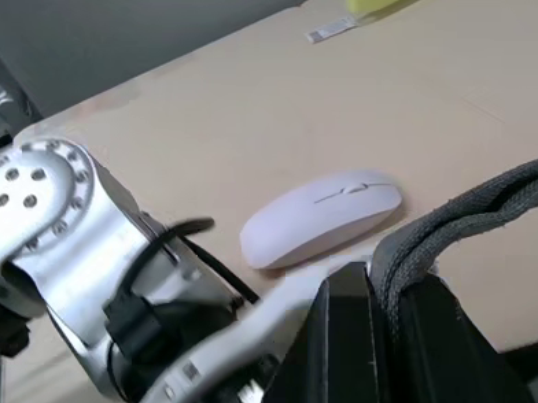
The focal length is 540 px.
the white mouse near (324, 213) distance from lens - 0.34m
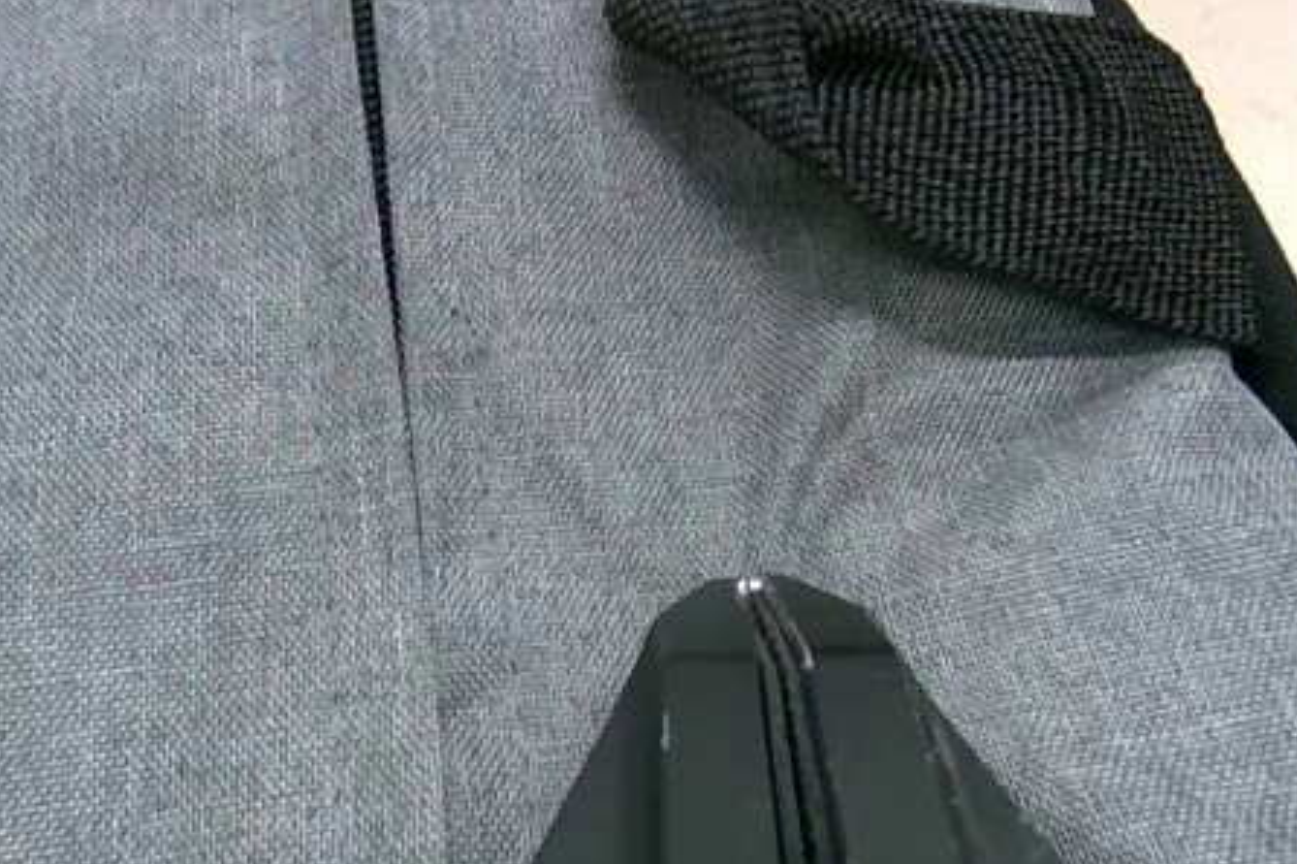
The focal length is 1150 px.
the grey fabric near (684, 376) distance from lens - 0.11m
